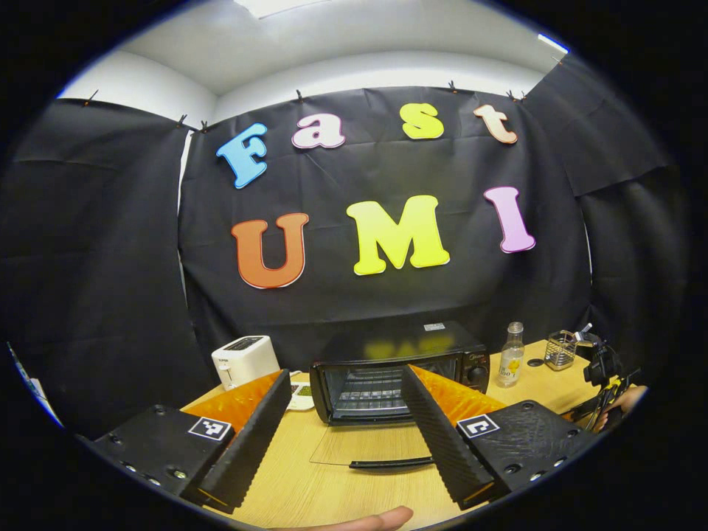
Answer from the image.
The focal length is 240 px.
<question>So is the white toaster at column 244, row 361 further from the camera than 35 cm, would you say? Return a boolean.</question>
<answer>true</answer>
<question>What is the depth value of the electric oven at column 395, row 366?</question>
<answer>About 37.8 cm.</answer>
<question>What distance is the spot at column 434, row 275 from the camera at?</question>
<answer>Its depth is about 78.6 cm.</answer>
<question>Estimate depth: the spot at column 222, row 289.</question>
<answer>Roughly 82.8 cm.</answer>
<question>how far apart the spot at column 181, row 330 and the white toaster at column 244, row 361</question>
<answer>I'd say 43.4 cm.</answer>
